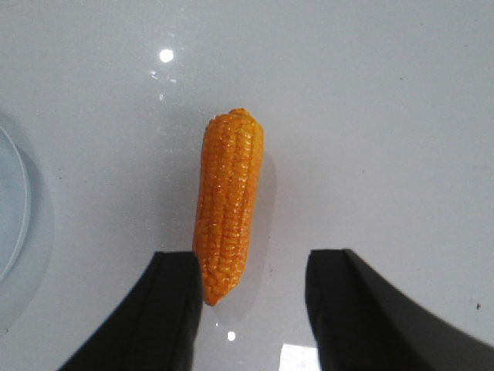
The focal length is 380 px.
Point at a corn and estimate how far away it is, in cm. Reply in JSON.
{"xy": [234, 137], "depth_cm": 26.2}
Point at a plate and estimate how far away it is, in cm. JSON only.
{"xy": [14, 182], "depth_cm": 30.6}
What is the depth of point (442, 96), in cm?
31.2
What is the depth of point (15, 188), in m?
0.305
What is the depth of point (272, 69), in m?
0.320
